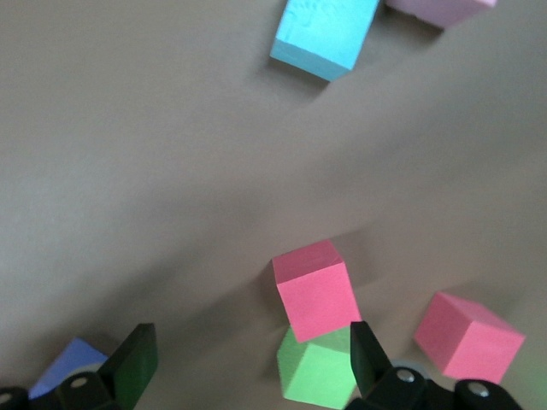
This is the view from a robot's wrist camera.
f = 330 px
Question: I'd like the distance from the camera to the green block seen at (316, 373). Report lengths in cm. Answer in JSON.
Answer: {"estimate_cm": 29.4}

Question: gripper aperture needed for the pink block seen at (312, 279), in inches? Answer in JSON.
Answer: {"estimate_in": 2.3}

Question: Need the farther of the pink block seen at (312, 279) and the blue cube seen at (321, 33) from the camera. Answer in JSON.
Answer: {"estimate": "pink block"}

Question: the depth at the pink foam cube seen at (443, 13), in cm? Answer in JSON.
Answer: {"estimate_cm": 26.5}

